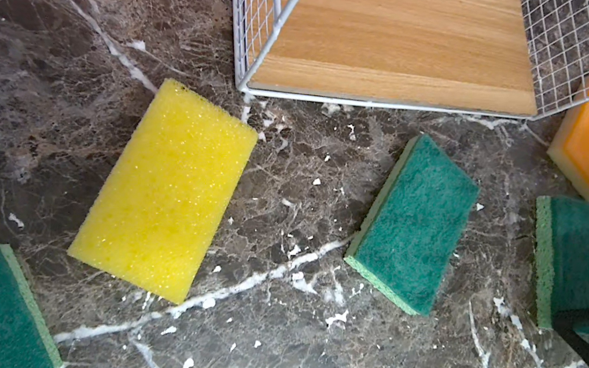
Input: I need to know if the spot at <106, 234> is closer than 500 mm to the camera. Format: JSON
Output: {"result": true}
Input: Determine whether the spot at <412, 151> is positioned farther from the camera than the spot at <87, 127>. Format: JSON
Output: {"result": true}
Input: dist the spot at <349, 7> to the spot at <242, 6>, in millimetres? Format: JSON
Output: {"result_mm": 89}
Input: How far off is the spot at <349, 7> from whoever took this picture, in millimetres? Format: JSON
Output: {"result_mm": 319}
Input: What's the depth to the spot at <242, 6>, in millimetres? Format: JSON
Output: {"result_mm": 289}
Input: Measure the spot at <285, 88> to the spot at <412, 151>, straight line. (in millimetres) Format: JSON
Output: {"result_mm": 112}
